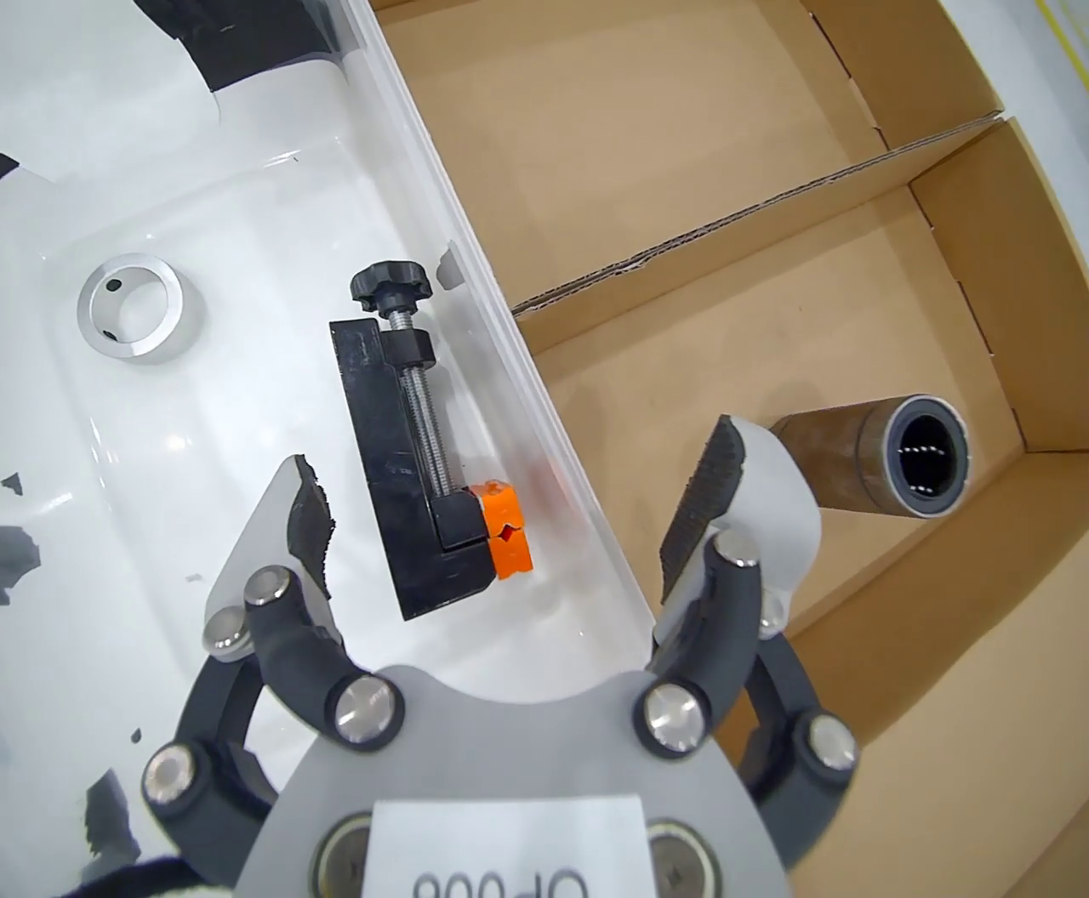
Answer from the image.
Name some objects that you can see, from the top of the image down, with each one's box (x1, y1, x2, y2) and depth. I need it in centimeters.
1. brown cardboard box: [379, 0, 1089, 896]; 22.6 cm
2. white plastic tray: [0, 0, 653, 895]; 18.3 cm
3. silver metal ring: [77, 253, 185, 360]; 18.2 cm
4. black clamp: [330, 261, 496, 620]; 14.1 cm
5. metal cylinder tube: [773, 395, 970, 518]; 17.2 cm

